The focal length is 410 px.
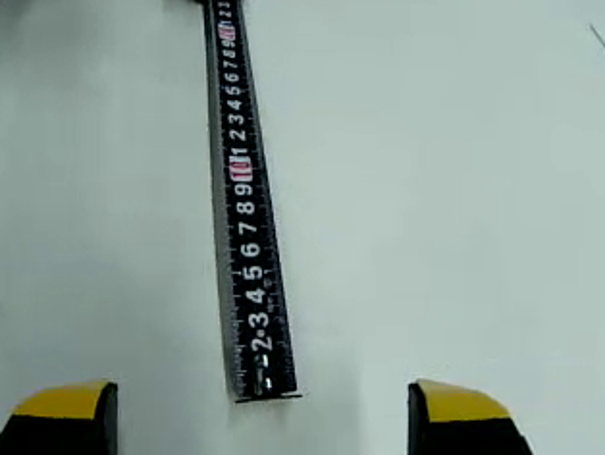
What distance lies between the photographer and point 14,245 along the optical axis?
0.559ft

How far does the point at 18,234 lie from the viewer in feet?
0.57

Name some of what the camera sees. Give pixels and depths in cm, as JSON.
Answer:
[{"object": "blade", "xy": [243, 187], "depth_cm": 18.2}]

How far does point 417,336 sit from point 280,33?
7.72 inches

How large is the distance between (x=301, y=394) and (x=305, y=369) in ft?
0.04

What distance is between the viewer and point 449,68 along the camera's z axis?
24.8 centimetres

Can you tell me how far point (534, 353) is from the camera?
0.18 metres

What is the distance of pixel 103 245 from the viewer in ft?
0.58

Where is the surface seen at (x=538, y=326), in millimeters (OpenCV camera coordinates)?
(126, 54, 187)

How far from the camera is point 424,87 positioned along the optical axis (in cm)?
23.7

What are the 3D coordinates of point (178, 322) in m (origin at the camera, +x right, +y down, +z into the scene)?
(-0.053, 0.042, 0.170)

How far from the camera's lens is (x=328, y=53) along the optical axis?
239 millimetres

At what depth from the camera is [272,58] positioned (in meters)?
0.23

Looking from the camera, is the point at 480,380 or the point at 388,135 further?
the point at 388,135

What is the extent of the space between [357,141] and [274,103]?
0.166 ft

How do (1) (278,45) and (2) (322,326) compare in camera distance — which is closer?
(2) (322,326)

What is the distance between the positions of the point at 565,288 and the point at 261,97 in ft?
0.68

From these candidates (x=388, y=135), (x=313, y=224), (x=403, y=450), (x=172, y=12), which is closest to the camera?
(x=403, y=450)
